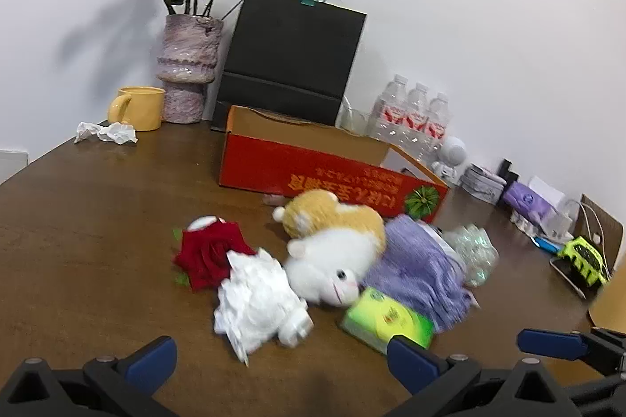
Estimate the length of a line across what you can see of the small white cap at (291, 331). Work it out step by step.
Actual size ~ 2.5 cm
Edges: (281, 342), (308, 315)
Size in the image = sqrt((308 - 281)**2 + (342 - 315)**2) = 38 px
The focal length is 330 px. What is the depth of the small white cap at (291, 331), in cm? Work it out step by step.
Depth = focal length * actual size / size in the image = 330 * 2.5 / 38 = 21.7 cm
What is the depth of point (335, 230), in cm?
27.0
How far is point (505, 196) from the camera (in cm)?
71.9
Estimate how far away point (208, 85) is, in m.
0.675
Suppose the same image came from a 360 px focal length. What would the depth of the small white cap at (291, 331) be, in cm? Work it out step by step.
Depth = focal length * actual size / size in the image = 360 * 2.5 / 38 = 23.7 cm
